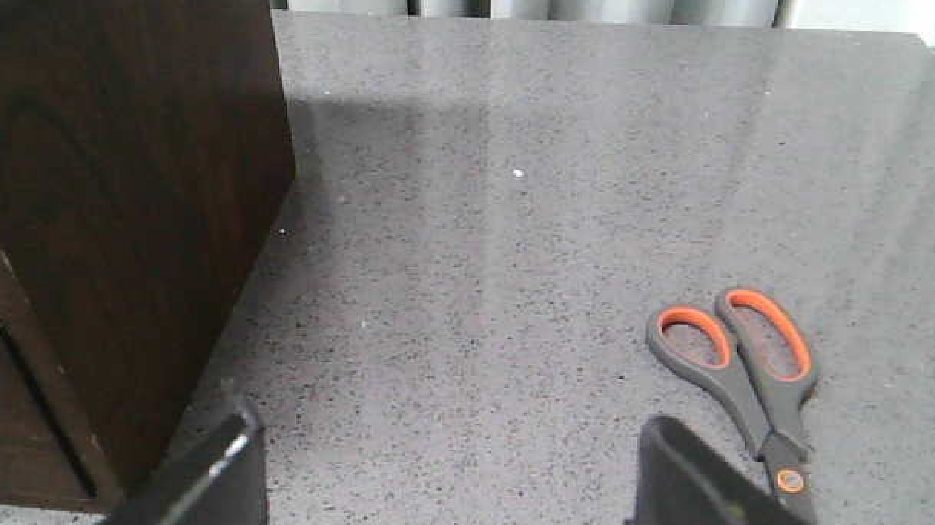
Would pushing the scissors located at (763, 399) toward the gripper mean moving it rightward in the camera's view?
no

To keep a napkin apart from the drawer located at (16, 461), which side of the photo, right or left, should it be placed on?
right

